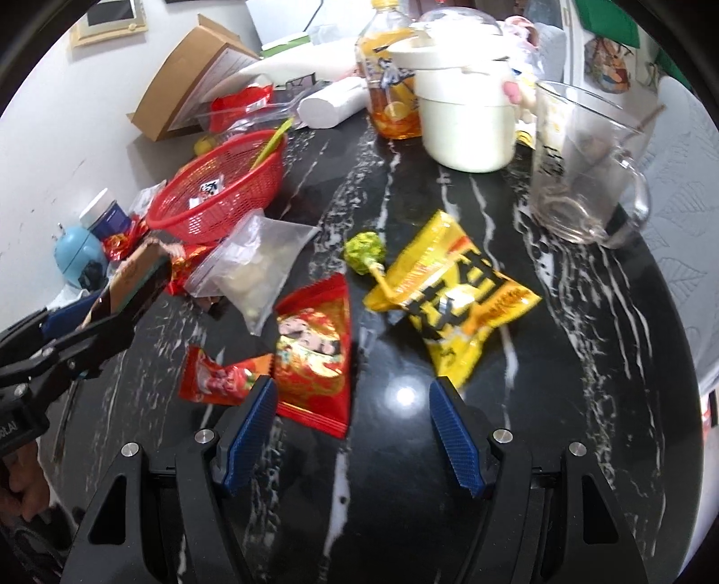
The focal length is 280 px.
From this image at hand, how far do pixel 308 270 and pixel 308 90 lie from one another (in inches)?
18.01

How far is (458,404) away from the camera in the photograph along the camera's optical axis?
3.65 inches

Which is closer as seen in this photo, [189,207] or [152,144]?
[189,207]

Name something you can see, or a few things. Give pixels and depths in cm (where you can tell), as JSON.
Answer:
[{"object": "yellow snack bag", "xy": [449, 296], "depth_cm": 12.9}, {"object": "green lollipop", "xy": [366, 251], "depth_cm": 17.0}, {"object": "red packet", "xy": [314, 354], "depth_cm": 13.6}, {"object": "clear zip bag", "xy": [255, 265]}, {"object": "white pot", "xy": [467, 103], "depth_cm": 16.3}]

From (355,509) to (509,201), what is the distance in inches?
9.87

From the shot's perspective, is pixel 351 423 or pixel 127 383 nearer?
pixel 351 423

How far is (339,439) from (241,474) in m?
0.070

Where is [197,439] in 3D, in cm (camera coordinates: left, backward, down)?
(4.9, -6.9, 4.1)

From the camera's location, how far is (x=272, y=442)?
0.137 m

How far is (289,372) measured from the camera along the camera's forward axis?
5.29 inches

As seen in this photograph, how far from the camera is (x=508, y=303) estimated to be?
0.130 m

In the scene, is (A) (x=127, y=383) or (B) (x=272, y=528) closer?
(B) (x=272, y=528)

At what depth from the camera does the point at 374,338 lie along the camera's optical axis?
16.0cm

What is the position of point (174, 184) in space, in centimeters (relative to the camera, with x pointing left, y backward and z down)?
(23.0, -27.4, -15.6)

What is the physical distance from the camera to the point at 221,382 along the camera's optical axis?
0.148 meters

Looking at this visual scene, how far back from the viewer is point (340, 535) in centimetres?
10.2

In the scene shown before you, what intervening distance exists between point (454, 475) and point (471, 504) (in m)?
0.019

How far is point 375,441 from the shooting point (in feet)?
0.417
